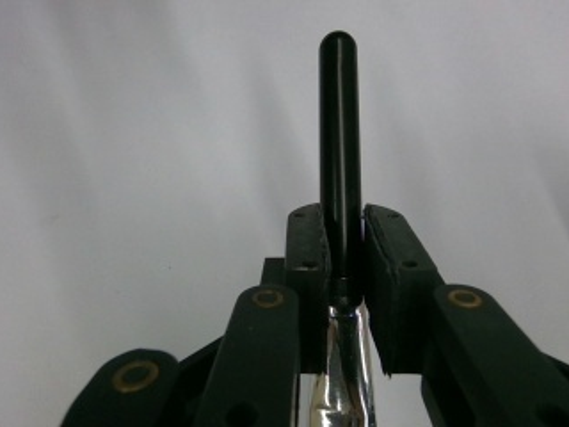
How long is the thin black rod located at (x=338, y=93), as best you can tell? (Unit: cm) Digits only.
6.5

